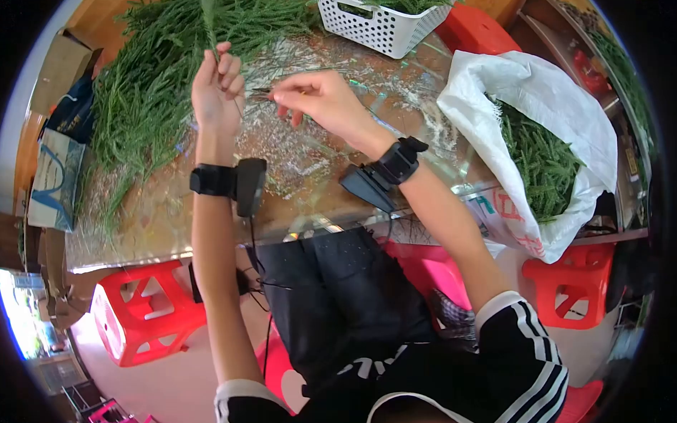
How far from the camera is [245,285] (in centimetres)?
78.2

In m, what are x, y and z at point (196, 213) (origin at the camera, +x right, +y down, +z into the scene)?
(-0.169, 0.003, 0.223)

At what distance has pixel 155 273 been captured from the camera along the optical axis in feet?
2.210

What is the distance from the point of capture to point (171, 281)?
2.159 feet

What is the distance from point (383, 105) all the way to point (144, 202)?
47.1 centimetres

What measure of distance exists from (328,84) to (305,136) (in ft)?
0.400

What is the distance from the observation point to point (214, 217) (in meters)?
0.228

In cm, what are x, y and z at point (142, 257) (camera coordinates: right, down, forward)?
(-38.3, 9.2, 29.5)

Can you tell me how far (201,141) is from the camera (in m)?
0.202

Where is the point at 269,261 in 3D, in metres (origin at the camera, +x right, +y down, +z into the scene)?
(-0.130, 0.095, 0.396)

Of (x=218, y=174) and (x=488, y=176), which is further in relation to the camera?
(x=488, y=176)

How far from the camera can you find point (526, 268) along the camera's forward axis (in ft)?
2.338

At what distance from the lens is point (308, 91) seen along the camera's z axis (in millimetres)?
222

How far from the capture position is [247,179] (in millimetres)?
237

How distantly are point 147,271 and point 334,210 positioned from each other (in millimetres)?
963

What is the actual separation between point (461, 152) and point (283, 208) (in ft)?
0.914

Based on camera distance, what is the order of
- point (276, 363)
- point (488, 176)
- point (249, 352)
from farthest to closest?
1. point (276, 363)
2. point (488, 176)
3. point (249, 352)

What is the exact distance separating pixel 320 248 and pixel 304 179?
152 millimetres

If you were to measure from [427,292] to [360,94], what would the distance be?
1.445 feet

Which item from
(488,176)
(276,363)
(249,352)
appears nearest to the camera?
(249,352)

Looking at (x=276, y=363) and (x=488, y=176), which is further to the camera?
(x=276, y=363)

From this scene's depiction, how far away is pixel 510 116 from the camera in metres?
0.380
